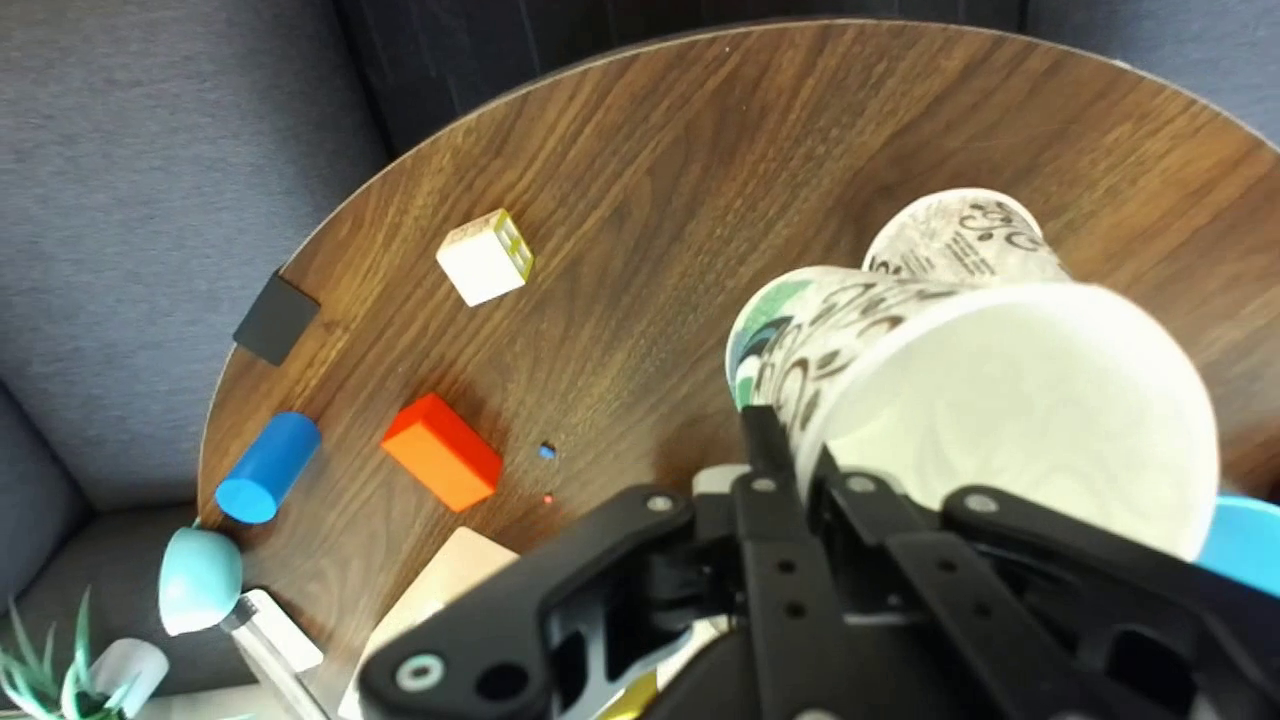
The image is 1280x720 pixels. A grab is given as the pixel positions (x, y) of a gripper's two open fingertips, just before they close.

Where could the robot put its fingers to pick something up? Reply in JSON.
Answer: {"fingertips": [[443, 187], [526, 307]]}

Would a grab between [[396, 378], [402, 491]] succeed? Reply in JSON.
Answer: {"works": false, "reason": "slips"}

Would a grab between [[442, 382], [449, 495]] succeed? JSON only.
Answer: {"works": true}

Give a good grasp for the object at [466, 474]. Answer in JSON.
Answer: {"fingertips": [[387, 409], [511, 468]]}

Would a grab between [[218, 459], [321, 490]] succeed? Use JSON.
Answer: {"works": true}

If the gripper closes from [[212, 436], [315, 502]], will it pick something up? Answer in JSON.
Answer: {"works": true}

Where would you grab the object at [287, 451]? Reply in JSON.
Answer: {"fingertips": [[228, 438], [316, 486]]}

